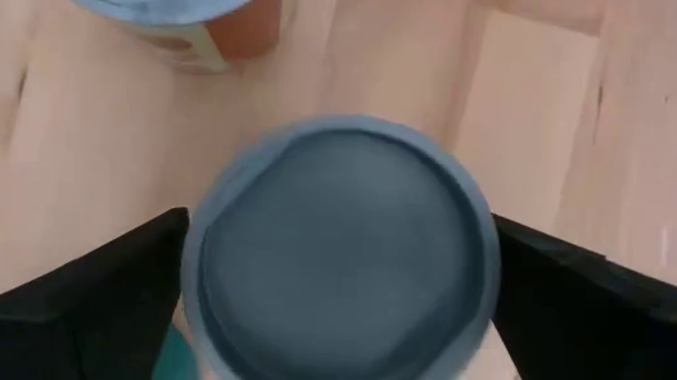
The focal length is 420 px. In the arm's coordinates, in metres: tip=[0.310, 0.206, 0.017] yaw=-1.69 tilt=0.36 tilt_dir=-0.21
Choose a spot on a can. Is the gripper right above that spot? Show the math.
Can: at (346, 244)
Going straight down, the gripper lands at: (331, 222)
Offset right in the image ≈ -0.001 m
Offset up in the image ≈ -0.001 m
Image right, in the arm's axes = (cos(yaw), sin(yaw)) = (cos(-1.69), sin(-1.69)) = (-0.119, -0.993)
Image up, in the arm's axes = (-sin(yaw), cos(yaw)) = (0.993, -0.119)
Move = offset right · image right + offset up · image up = -0.001 · (-0.119, -0.993) + (-0.001) · (0.993, -0.119) = (-0.001, 0.001) m
Target = tip + move = (0.310, 0.206) + (-0.001, 0.001) = (0.309, 0.207) m
Length of the move = √((-0.001)² + 0.001²) = 0.001 m
Lined up (within 0.02 m)? 0.001 < 0.02, so yes
